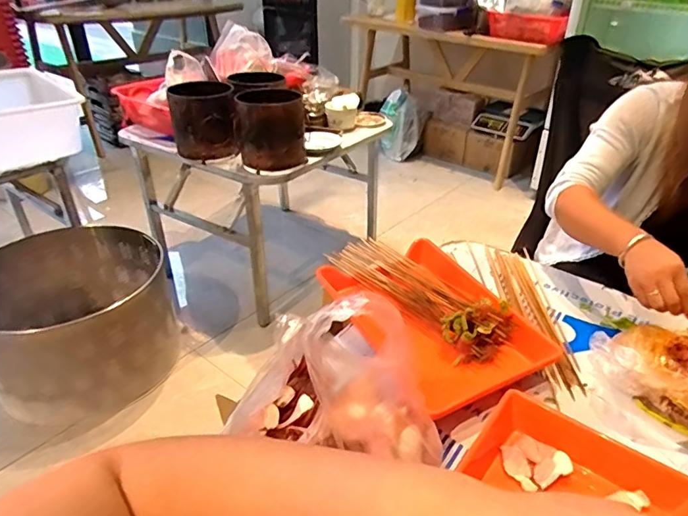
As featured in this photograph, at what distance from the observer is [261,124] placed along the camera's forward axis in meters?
1.219

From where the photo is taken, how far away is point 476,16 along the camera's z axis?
2.396 meters

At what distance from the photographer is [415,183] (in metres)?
2.747

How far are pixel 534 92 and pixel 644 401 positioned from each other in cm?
210.5

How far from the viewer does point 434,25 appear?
258.6 centimetres

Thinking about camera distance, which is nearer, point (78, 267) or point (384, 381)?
point (384, 381)

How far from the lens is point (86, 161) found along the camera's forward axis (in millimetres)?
2568

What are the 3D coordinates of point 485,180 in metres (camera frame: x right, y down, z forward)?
(0.799, -0.439, 2.691)

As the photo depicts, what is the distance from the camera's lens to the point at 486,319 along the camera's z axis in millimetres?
706

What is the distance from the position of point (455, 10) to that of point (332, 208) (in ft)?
3.782

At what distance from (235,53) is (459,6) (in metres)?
1.288

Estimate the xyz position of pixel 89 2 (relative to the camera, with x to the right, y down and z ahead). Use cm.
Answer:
(-105.1, -105.9, 210.1)

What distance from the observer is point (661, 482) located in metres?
0.533

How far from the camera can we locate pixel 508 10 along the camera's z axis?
2210mm

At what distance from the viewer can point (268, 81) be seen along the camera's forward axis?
58.25 inches

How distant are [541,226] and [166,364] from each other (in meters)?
1.102

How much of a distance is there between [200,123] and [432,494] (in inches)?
49.32

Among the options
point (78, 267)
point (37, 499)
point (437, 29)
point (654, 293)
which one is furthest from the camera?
point (437, 29)

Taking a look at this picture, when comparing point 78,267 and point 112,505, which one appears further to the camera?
point 78,267

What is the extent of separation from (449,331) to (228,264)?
1639mm

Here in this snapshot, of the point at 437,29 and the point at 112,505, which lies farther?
the point at 437,29

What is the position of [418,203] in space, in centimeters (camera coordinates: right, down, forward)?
(40.4, -29.6, 259.7)

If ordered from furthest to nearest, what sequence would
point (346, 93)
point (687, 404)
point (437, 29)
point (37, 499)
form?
point (437, 29) > point (346, 93) > point (687, 404) > point (37, 499)
